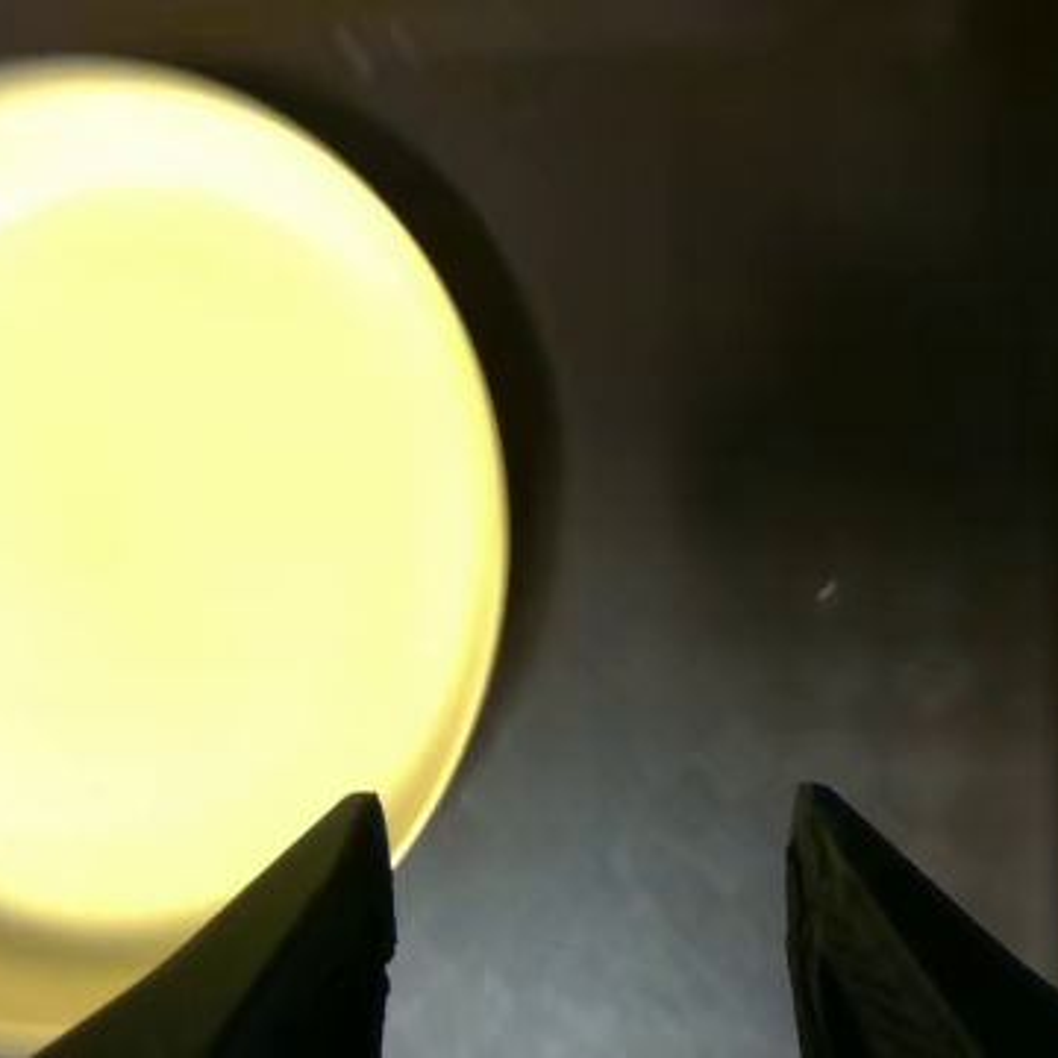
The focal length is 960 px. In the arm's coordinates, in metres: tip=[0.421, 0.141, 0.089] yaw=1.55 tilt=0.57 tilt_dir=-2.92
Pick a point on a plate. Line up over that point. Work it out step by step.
Plate: pixel (83, 530)
Going straight down, the gripper lands at: (645, 763)
Offset right in the picture ≈ -0.122 m
Offset up in the picture ≈ 0.047 m
Picture right, in the arm's axes = (cos(yaw), sin(yaw)) = (cos(1.55), sin(1.55)) = (0.021, 1.000)
Picture up, in the arm's axes = (-sin(yaw), cos(yaw)) = (-1.000, 0.021)
Move = offset right × picture right + offset up × picture up = -0.122 × (0.021, 1.000) + 0.047 × (-1.000, 0.021) = (-0.050, -0.121) m
New position = tip + move = (0.421, 0.141) + (-0.050, -0.121) = (0.371, 0.020) m
Distance to move = √((-0.050)² + (-0.121)²) = 0.131 m
Lined up to begin with (within 0.02 m)? 0.131 ≥ 0.02, so no
